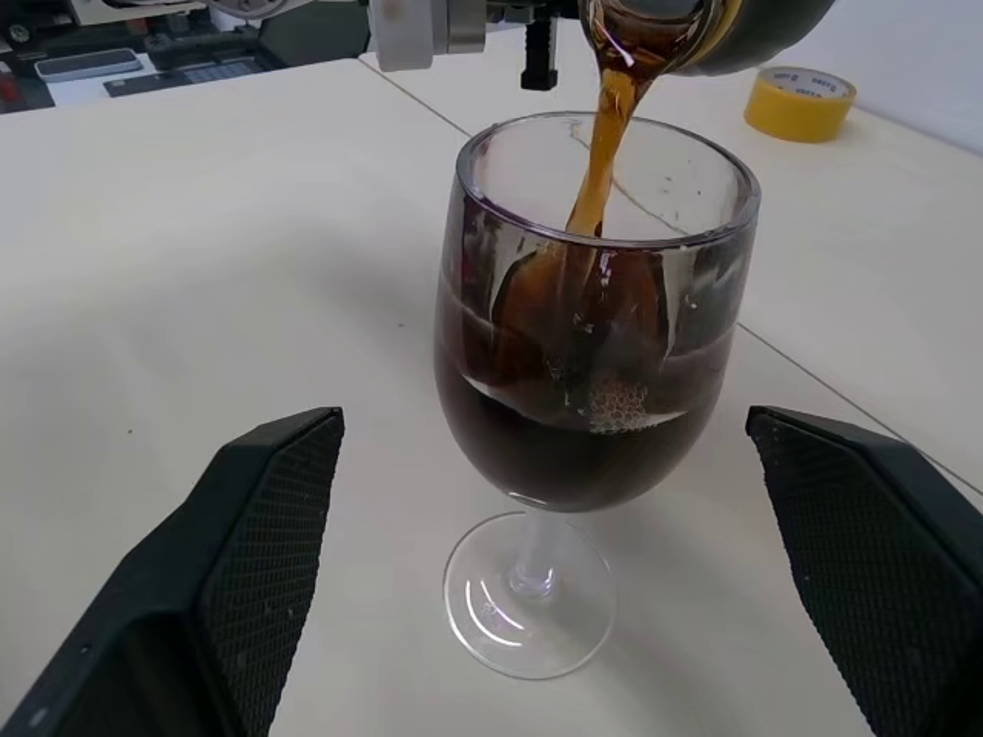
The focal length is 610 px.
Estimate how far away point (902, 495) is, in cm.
6.8
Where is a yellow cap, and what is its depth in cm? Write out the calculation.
Location: (796, 103)
Endpoints: (752, 89), (843, 119)
Apparent span = √((843 − 752)² + (119 − 89)²) = 96 px
Actual span ≈ 8.2 cm
Distance = focal length × actual span ÷ apparent span = 610 × 8.2 ÷ 96 = 52.1 cm
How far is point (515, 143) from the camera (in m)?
0.136
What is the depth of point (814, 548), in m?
0.083
